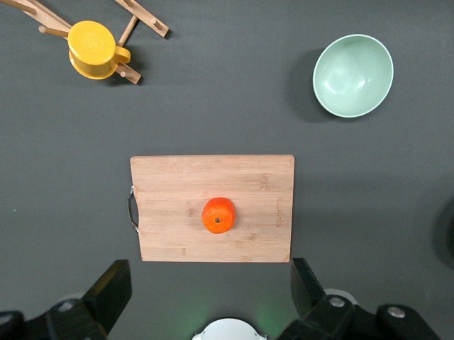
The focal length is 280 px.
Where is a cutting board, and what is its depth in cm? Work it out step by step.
Position in the image: (174, 185)
Edges: (137, 208), (291, 208)
Span in pixels = 291 − 137 = 154 px
Actual span ≈ 32.6 cm
Distance from the camera = focal length × actual span ÷ span in pixels = 280 × 32.6 ÷ 154 = 59.3 cm
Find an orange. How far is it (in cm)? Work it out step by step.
Position in the image: (218, 214)
Edges: (218, 197), (218, 232)
Span in pixels = 232 − 197 = 35 px
Actual span ≈ 6.9 cm
Distance from the camera = focal length × actual span ÷ span in pixels = 280 × 6.9 ÷ 35 = 55.2 cm
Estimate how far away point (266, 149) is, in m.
0.554
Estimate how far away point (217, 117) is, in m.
0.543
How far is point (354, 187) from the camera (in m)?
0.566
